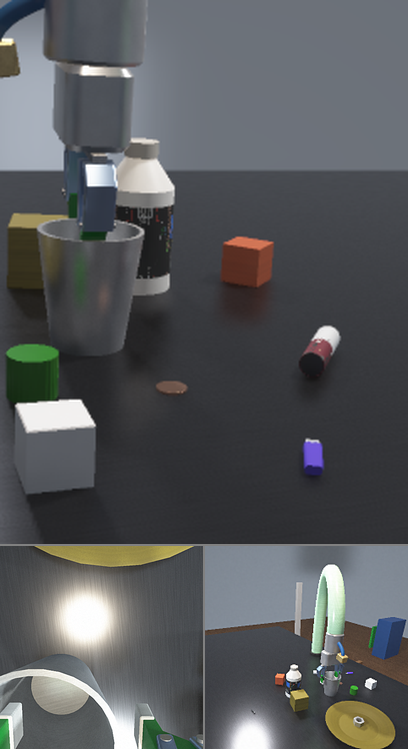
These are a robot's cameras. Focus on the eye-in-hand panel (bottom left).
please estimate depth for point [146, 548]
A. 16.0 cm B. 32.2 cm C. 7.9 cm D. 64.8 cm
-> A.
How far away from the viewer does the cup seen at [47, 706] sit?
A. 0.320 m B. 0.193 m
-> B.
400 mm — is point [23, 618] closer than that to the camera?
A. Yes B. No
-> A.
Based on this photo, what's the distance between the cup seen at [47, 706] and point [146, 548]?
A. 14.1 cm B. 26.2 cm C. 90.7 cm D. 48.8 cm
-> A.
